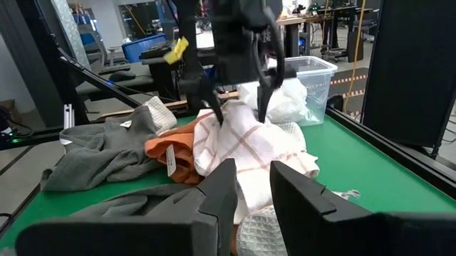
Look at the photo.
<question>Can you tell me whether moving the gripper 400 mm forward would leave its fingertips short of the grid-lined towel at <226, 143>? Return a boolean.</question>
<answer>False</answer>
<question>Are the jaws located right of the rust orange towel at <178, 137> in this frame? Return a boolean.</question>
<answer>True</answer>
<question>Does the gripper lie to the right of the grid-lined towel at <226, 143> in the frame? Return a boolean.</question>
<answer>True</answer>
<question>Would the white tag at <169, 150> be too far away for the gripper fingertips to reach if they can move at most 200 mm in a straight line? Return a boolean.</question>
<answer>True</answer>
